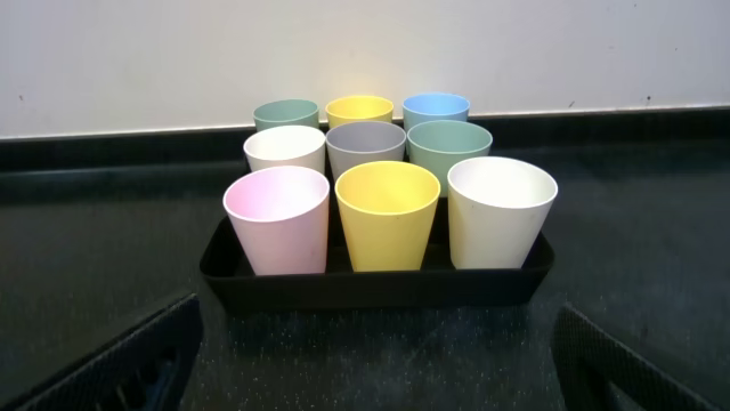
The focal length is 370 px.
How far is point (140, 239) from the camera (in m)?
0.376
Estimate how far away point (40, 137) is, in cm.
48.9
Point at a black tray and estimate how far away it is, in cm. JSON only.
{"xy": [376, 290], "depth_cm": 27.0}
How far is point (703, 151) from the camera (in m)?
0.471
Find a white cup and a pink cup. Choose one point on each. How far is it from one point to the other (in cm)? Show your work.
White cup: at (501, 211), depth ≈ 23.8 cm
Pink cup: at (276, 220), depth ≈ 23.8 cm
Gap in the image plane ≈ 14.5 cm
Depth gap = 23.8 − 23.8 = 0.0 cm
Distance = √(gap in the image plane² + depth gap²) = √(14.5² + 0.0²) = 14.5 cm
